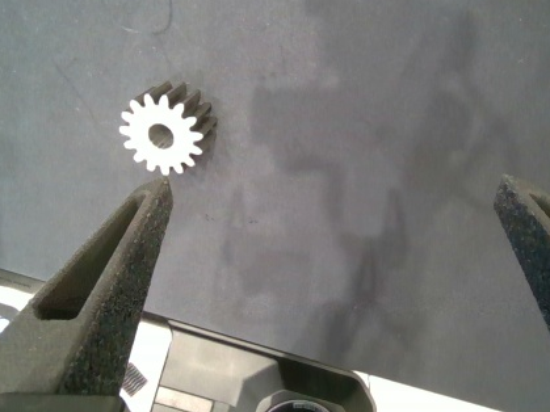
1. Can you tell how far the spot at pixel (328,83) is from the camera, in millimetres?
249 millimetres
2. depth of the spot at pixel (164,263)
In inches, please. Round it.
13 inches
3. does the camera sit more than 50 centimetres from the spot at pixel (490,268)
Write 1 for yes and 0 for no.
0
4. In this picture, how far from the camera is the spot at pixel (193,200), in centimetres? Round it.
31 centimetres
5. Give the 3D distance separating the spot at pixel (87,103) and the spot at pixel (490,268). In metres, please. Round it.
0.30 metres
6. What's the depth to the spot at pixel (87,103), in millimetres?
282 millimetres
